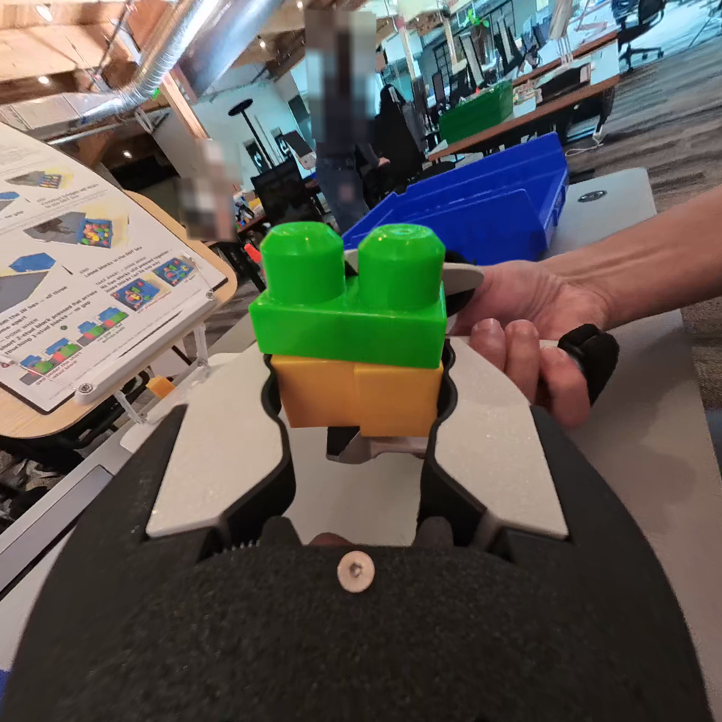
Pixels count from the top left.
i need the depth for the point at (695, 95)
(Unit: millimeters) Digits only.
2497
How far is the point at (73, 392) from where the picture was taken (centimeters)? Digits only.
35
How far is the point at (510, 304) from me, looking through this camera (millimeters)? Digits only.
194
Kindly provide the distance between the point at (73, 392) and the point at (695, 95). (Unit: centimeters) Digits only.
437
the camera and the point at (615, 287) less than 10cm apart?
no
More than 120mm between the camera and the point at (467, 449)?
no
